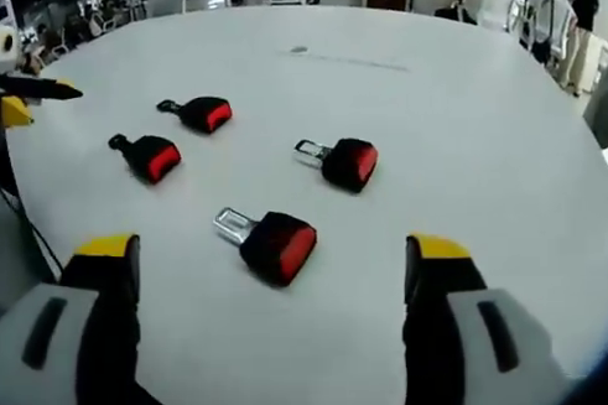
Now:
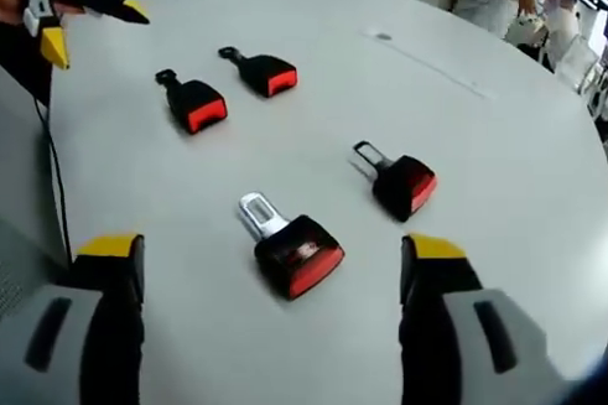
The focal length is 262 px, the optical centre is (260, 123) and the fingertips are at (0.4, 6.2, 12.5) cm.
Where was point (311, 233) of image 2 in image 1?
[283, 224]
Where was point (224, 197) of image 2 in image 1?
[200, 223]
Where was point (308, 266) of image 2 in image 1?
[291, 252]
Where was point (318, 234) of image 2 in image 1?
[289, 223]
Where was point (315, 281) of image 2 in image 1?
[301, 262]
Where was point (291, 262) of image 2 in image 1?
[274, 253]
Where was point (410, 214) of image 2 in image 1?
[362, 184]
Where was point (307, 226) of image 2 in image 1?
[277, 219]
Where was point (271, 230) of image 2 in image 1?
[247, 234]
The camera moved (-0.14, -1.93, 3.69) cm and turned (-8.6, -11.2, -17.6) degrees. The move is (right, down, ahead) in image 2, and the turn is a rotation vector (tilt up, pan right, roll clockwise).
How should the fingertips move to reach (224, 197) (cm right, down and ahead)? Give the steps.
Same point in image 1: (200, 223)
Lens distortion: too large to triangulate
Estimated depth ≈ 22.1 cm
Right of the camera ≈ -3.2 cm
Down from the camera ≈ 6.5 cm
Offset = (right, down, depth) - fingertips = (-3.2, 6.5, 22.1) - (0.4, 6.2, 12.5) = (-3.6, 0.3, 9.6) cm
Between the fingers? no
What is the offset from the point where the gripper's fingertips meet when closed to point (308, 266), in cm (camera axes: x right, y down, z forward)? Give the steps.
Same point in image 1: (291, 252)
Lens distortion: too large to triangulate
Estimated depth ≈ 14.8 cm
Right of the camera ≈ 3.1 cm
Down from the camera ≈ 9.2 cm
Offset = (right, down, depth) - fingertips = (3.1, 9.2, 14.8) - (0.4, 6.2, 12.5) = (2.7, 3.0, 2.3) cm
Between the fingers? no
